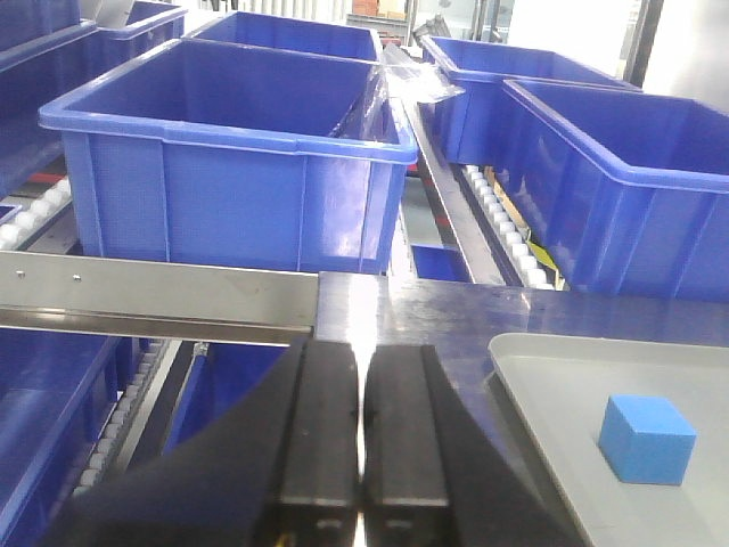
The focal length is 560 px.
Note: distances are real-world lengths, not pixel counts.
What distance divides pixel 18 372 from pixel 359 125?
73.9 cm

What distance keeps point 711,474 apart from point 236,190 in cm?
43.5

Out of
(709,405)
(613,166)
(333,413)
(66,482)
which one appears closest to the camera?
(333,413)

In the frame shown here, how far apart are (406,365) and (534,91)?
92.4 centimetres

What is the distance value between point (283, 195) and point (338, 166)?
2.48 inches

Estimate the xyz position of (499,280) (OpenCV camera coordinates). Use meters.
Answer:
(0.164, 0.033, 0.618)

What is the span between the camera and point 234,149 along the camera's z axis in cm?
53.2

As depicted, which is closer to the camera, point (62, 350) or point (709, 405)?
point (709, 405)

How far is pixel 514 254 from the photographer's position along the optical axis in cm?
74.5

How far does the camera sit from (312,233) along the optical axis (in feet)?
1.918

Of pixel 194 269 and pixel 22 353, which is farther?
pixel 22 353

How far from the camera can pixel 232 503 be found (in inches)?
2.54

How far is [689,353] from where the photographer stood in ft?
1.492

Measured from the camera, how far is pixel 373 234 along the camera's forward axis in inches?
23.27

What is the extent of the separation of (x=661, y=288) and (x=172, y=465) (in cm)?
65.9

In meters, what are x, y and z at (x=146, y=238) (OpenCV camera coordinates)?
(-0.207, -0.012, 0.579)

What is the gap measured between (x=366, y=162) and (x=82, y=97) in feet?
0.936

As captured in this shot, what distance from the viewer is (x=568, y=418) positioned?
37.1 cm

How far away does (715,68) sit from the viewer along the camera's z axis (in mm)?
1157

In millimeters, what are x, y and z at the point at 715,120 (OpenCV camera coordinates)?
(572, -203, 887)

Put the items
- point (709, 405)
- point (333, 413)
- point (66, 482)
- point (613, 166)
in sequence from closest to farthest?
point (333, 413) → point (709, 405) → point (613, 166) → point (66, 482)

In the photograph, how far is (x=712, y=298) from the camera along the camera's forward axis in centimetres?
62.8

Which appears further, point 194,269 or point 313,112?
point 313,112
